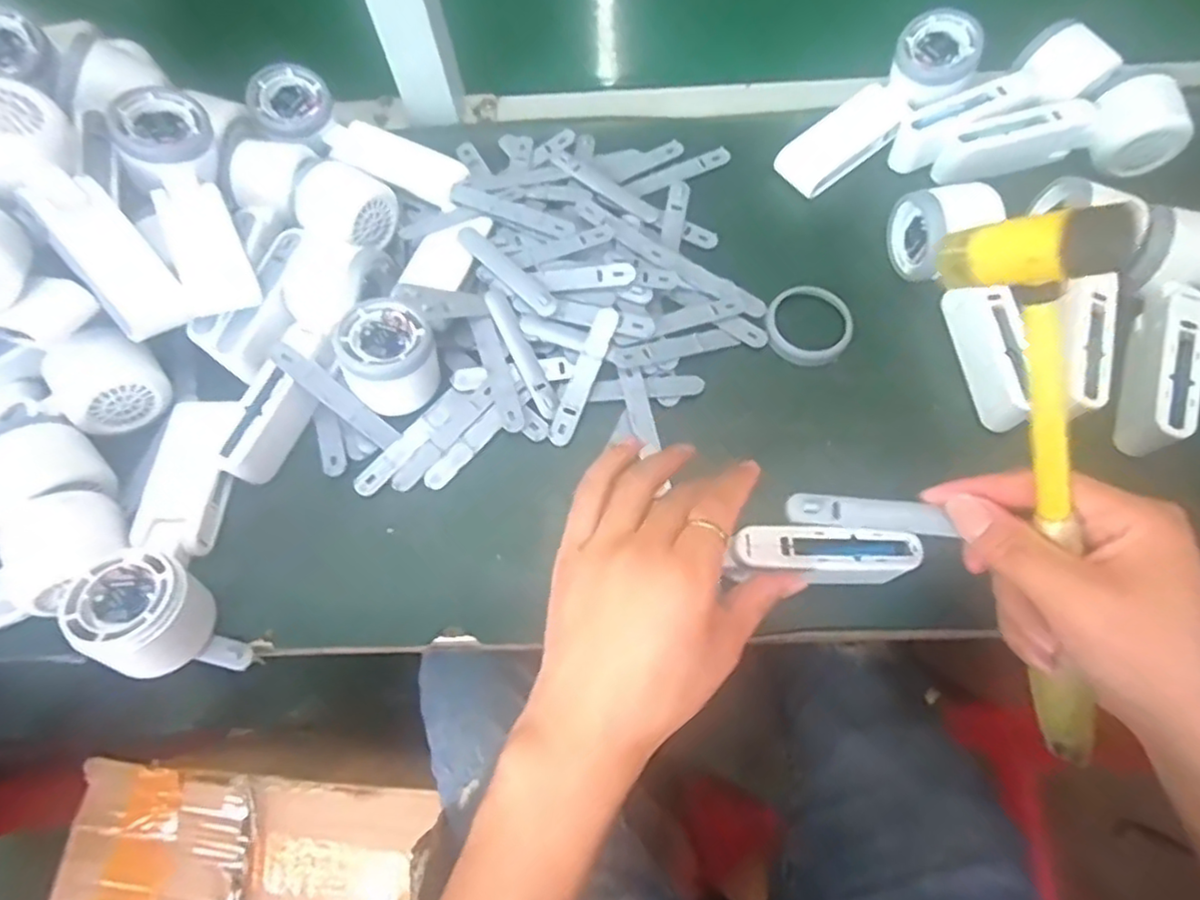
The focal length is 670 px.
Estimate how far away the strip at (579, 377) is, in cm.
44.3
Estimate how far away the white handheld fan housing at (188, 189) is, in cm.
43.9
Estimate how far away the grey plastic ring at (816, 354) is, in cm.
46.3
